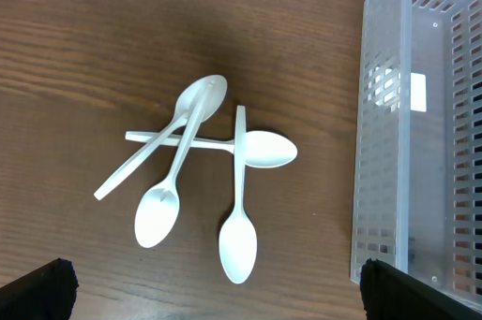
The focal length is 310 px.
<question>Is there more horizontal room between the white container at [432, 221] and the right edge of the photo than between it and the left edge?</question>
<answer>no</answer>
<question>Should the operator aim the camera further left or right to frame the white container at [432, 221] in the middle?</question>
<answer>right</answer>
